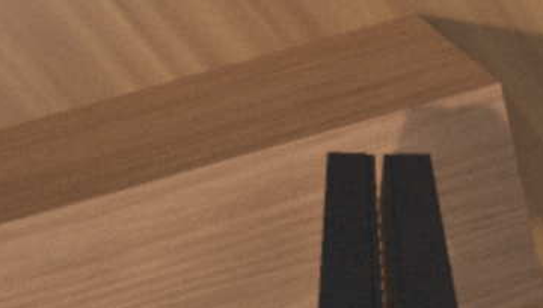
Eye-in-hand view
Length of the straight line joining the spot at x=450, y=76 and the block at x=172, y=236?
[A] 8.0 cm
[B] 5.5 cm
[B] 5.5 cm
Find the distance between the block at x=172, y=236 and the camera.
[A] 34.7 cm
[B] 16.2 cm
[B] 16.2 cm
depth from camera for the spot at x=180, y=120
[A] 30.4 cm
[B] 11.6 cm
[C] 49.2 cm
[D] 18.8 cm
[D] 18.8 cm
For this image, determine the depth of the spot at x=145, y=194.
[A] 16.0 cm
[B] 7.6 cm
[A] 16.0 cm
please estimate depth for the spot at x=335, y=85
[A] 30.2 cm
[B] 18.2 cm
[B] 18.2 cm
